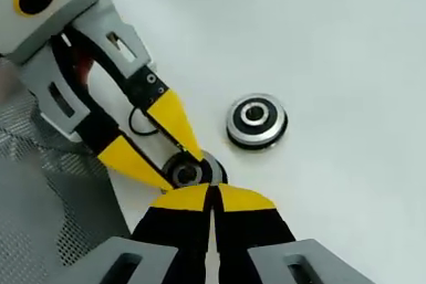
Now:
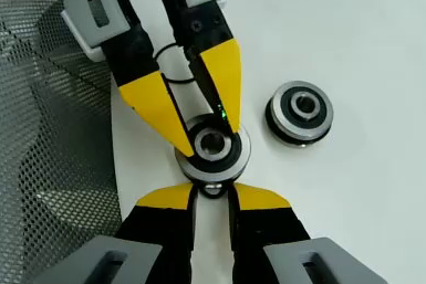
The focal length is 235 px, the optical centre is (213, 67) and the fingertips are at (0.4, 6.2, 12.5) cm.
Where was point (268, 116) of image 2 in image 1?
[229, 135]
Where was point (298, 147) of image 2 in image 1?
[263, 150]
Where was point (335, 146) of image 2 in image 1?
[299, 136]
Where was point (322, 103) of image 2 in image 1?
[270, 105]
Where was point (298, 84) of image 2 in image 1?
[244, 99]
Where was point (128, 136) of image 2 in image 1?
[127, 191]
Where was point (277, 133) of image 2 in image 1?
[240, 146]
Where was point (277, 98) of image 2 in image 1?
[229, 118]
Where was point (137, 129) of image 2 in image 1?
[131, 184]
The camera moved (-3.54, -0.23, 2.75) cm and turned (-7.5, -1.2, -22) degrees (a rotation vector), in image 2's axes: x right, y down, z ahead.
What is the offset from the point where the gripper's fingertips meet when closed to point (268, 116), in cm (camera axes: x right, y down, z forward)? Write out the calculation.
Same point in image 1: (229, 135)
Lens distortion: small
Without the rotation = (229, 135) rotated by (7.5, 1.2, 22) degrees = (213, 105)
Disparity in x = 213 - 268 = -55 px
Pixels from centre = 213 - 213 = 0 px
Depth = (focal length * move right - pixels from centre * move ahead) / disparity = (235 * (-3.54) - 0 * 2.75) / (-55) = (-831.9 - 0) / (-55) = -831.9 / (-55) = 15.1 cm
Right of the camera ~ 3.6 cm
Down from the camera ~ 3.3 cm
Offset = (right, down, depth) - fingertips = (3.6, 3.3, 15.1) - (0.4, 6.2, 12.5) = (3.2, -2.9, 2.6) cm
Is that point where the fingertips would close? no
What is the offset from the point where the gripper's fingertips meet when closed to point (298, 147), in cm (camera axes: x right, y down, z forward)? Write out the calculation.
Same point in image 1: (263, 150)
Lens distortion: too large to triangulate
Depth ~ 13.6 cm
Right of the camera ~ 5.4 cm
Down from the camera ~ 5.1 cm
Offset = (right, down, depth) - fingertips = (5.4, 5.1, 13.6) - (0.4, 6.2, 12.5) = (5.0, -1.1, 1.1) cm
Is that point where the fingertips would close? maybe
